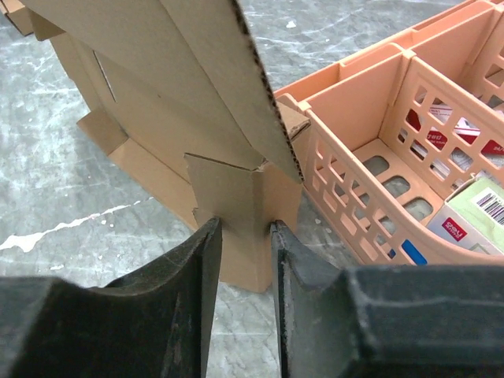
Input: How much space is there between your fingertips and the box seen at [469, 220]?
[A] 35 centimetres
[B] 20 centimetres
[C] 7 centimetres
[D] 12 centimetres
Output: D
